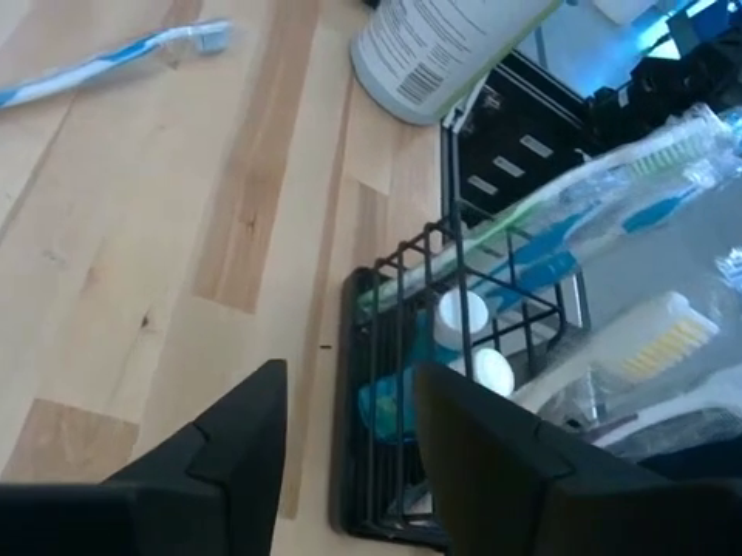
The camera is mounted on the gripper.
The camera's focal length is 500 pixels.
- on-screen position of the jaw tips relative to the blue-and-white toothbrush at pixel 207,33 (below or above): below
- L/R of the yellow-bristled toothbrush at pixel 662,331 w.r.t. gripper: right
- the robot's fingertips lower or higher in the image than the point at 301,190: lower
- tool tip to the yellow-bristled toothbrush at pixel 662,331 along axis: 0.023 meters
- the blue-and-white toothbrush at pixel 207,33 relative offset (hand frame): left 0.081 meters; up 0.100 meters; forward 0.282 meters
